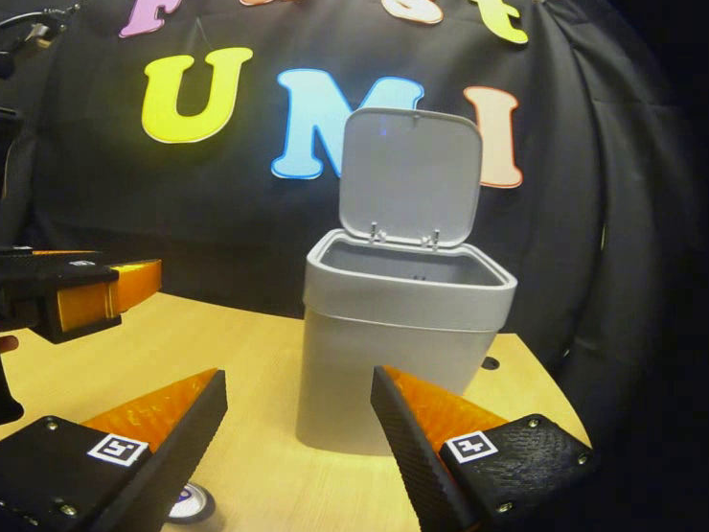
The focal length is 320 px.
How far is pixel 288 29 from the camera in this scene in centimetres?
51.4

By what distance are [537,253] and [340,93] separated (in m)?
0.69

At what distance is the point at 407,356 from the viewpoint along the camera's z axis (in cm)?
27.0

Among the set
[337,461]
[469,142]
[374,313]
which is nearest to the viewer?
[374,313]

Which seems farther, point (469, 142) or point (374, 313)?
point (469, 142)

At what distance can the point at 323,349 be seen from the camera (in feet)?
0.91

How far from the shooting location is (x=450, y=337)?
0.857 ft

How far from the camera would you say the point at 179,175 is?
0.60 m

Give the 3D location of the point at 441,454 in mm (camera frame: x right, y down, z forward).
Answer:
(30, 67, 75)

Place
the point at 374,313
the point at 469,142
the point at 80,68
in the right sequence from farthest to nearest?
the point at 80,68
the point at 469,142
the point at 374,313

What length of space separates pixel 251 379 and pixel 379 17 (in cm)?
96.4

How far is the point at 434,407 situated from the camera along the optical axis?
0.358ft

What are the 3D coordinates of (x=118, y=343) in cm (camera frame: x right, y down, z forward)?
(-43.9, 18.4, 43.5)

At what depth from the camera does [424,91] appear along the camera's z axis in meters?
0.60

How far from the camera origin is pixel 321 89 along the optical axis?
57.3 cm

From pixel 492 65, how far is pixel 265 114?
0.63 m

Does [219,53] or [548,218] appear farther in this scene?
[548,218]

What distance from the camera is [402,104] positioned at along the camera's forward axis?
60.1 cm

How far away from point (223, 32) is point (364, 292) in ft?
2.60

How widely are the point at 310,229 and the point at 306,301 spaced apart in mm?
421

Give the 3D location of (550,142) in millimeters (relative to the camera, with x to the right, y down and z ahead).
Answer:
(566, -362, 652)

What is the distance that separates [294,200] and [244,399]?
467 millimetres

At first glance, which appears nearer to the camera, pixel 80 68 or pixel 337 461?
pixel 337 461
